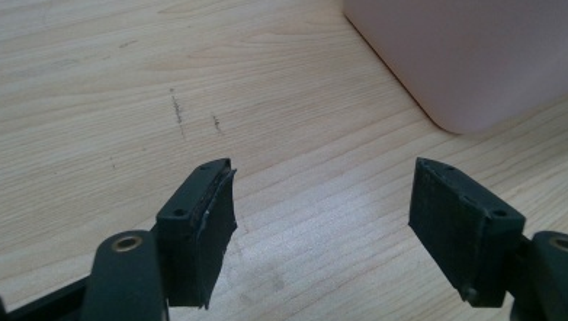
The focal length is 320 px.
Given the point at x=202, y=192 and the case located at x=483, y=54, return the one closer to the camera.
a: the point at x=202, y=192
b: the case located at x=483, y=54
a: the point at x=202, y=192
In terms of distance from the camera, does the point at x=459, y=236 exceed the point at x=323, y=202?
a: Yes
b: No
b: No
How long would a straight line from the case located at x=483, y=54 to the point at x=323, y=202 be?
a: 11 centimeters
b: 20 centimeters
a: 11 centimeters
distance from camera to the point at x=159, y=2?
a: 25 centimeters
b: 13 centimeters
a: 25 centimeters
Distance of the point at x=294, y=318 from the lens?
a: 14 centimeters
b: 8 centimeters
a: 14 centimeters
Can you tell how far the point at x=87, y=106 is from the camera?
a: 4 centimeters
b: 20 centimeters
c: 44 centimeters
d: 9 centimeters
b: 20 centimeters
Estimate how far from the lens the point at x=483, y=215 is.
a: 7 centimeters
b: 13 centimeters
c: 24 centimeters
a: 7 centimeters
